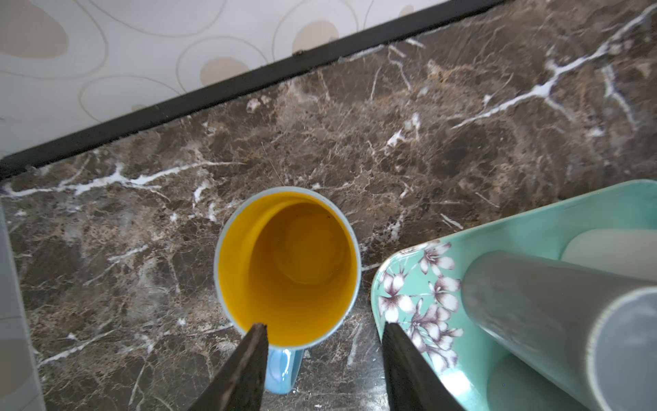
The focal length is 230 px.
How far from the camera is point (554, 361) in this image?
13.1 centimetres

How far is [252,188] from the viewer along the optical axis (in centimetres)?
24.8

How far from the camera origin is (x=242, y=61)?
10.24 inches

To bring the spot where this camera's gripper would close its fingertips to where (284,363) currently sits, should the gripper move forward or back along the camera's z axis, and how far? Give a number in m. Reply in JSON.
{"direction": "forward", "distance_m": 0.045}

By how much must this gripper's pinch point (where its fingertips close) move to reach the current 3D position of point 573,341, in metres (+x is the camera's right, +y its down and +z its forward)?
(0.130, 0.017, 0.025)

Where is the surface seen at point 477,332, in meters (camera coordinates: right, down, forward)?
(0.152, 0.119, 0.229)

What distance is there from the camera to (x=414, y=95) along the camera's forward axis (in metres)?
0.245

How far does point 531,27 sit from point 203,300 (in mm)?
443

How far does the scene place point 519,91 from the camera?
0.791 feet

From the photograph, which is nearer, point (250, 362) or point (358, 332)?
point (250, 362)

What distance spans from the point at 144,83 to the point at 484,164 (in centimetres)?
36.9

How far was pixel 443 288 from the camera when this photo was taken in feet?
0.760

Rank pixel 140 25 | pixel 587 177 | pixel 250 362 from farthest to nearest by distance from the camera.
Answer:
pixel 587 177, pixel 140 25, pixel 250 362

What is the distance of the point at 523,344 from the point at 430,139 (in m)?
0.177

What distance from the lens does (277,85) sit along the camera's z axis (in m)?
0.252

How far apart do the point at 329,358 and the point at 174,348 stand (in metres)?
0.165

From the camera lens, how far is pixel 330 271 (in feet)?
0.771

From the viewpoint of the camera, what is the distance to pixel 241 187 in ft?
0.817

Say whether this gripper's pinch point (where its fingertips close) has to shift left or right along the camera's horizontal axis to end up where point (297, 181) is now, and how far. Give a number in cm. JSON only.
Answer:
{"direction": "left", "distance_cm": 3.0}

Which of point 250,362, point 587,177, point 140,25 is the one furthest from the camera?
point 587,177

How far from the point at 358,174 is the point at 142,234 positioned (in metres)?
0.243

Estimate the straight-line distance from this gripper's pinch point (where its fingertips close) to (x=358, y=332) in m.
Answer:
0.163

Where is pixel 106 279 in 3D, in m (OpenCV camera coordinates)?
(-0.240, 0.076, 0.251)

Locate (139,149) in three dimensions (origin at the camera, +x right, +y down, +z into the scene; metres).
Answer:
(-0.207, -0.058, 0.255)

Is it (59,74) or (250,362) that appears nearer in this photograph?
(250,362)

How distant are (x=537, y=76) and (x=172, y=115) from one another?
15.87 inches

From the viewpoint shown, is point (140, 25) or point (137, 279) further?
point (137, 279)
